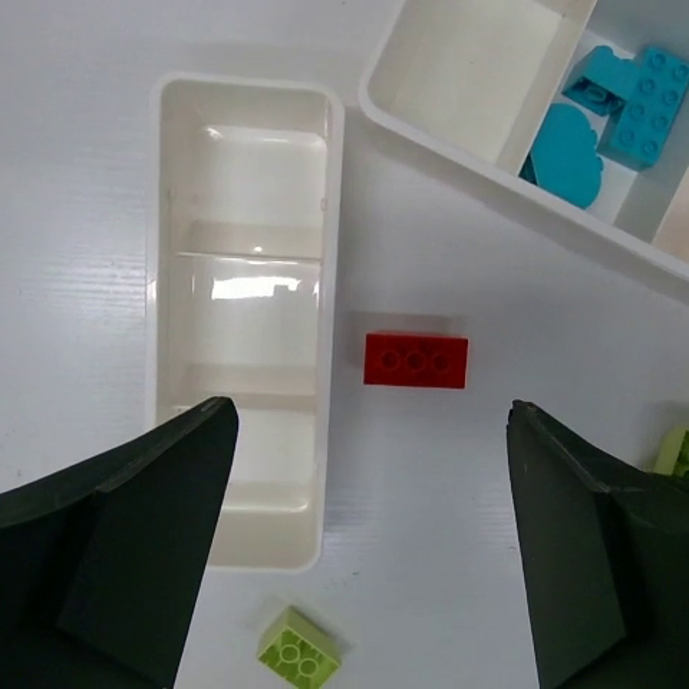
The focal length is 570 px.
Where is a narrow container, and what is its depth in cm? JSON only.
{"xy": [244, 316], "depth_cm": 35.4}
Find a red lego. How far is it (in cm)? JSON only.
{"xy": [415, 359], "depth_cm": 35.0}
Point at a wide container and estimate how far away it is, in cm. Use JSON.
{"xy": [457, 65], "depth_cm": 34.6}
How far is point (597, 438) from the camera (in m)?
0.39
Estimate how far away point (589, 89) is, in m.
0.33
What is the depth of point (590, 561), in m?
0.08
